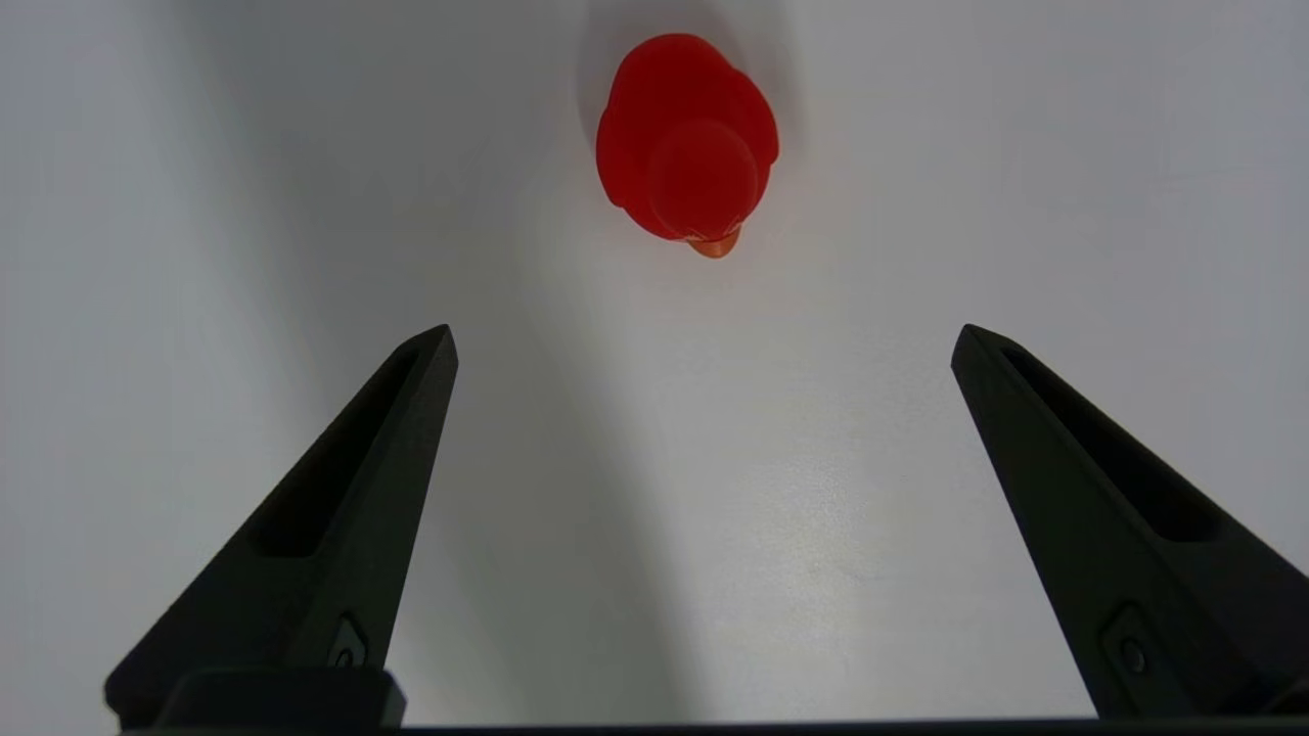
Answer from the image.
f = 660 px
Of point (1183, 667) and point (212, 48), point (212, 48) is lower.
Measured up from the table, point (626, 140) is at 31 mm.
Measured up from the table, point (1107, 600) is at 127 mm.
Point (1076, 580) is 120 mm above the table.
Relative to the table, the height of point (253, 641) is 141 mm.
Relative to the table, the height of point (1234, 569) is 135 mm.
